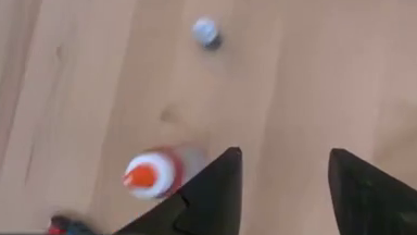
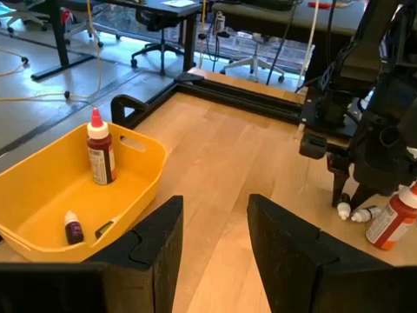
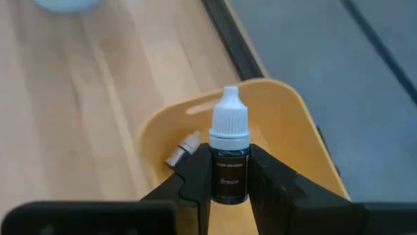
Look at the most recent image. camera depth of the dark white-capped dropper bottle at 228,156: 0.09 m
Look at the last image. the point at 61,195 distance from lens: 0.23 m
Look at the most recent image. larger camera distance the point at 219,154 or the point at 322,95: The point at 322,95
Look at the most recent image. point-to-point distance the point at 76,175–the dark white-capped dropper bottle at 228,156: 0.21 m
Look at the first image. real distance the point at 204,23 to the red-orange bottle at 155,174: 0.13 m
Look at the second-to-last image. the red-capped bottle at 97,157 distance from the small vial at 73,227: 0.10 m
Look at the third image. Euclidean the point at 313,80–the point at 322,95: 0.10 m
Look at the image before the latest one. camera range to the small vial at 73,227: 0.34 m
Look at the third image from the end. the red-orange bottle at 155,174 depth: 0.22 m
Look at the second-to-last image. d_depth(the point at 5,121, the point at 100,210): 1.60 m
